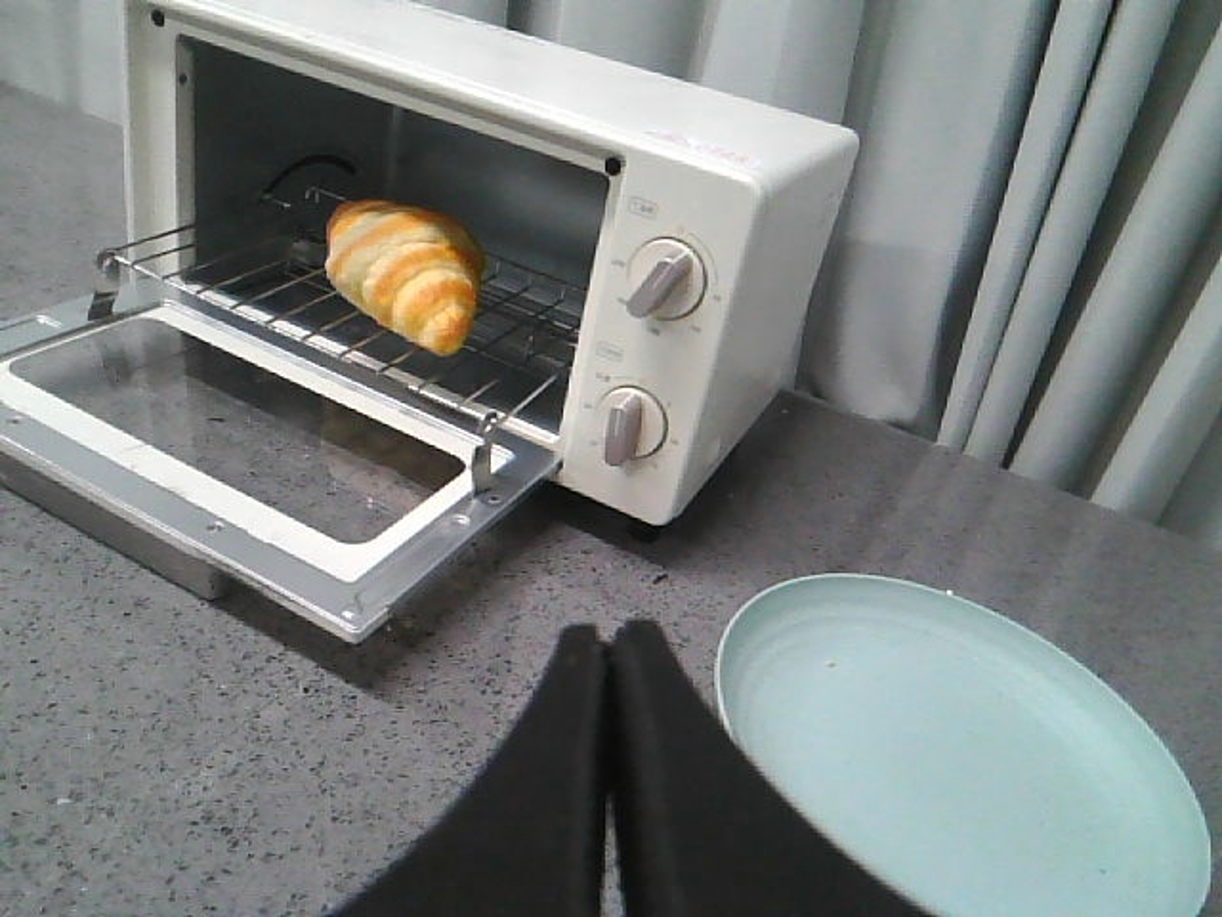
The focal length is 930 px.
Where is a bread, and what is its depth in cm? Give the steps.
Position in the image: (405, 266)
Opposite edges: (377, 319), (430, 213)
Size in the image = √((430 - 377)² + (319 - 213)²) = 119 px
Physical size ≈ 6.6 cm
Distance from the camera = focal length · physical size / size in the image = 930 · 6.6 / 119 = 51.6 cm
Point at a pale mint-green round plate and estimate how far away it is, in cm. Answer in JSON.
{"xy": [930, 734], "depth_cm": 41.2}
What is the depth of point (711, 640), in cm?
44.3
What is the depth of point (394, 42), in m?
0.498
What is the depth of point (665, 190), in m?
0.403
